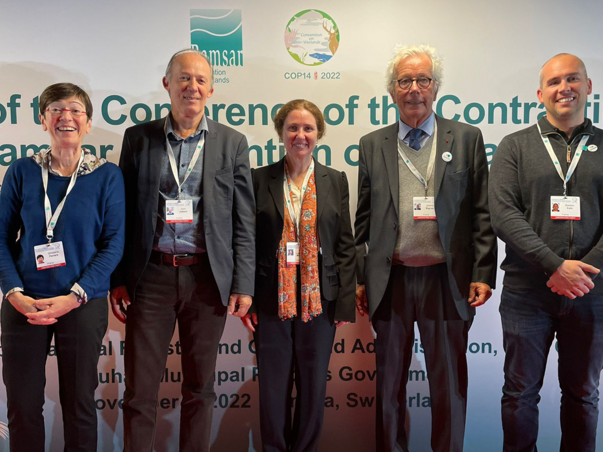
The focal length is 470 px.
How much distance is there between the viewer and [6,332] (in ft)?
6.90

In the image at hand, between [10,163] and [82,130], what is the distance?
3.62 ft

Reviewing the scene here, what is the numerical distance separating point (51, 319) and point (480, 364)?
2.56 meters

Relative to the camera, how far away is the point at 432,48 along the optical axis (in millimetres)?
2419

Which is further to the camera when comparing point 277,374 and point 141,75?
point 141,75

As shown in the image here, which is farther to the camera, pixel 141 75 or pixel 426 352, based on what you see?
pixel 141 75

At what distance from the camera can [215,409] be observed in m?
3.07

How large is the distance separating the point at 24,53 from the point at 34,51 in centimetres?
6

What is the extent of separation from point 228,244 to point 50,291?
80 cm

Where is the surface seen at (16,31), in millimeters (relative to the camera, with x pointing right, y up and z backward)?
(-1762, 1205, -2920)

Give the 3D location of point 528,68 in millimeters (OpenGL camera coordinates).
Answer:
(1441, 1001, -2940)

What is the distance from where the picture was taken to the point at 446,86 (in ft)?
9.67

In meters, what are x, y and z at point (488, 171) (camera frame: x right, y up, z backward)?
(0.99, 0.29, -2.44)

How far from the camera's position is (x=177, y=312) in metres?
2.30

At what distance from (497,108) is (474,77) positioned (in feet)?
0.80

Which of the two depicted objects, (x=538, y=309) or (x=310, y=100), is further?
(x=310, y=100)

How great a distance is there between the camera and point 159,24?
115 inches

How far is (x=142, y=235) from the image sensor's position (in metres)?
2.19

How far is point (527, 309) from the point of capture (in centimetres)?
222

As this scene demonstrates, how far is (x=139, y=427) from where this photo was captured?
7.39 feet

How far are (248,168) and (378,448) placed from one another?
1.64 m
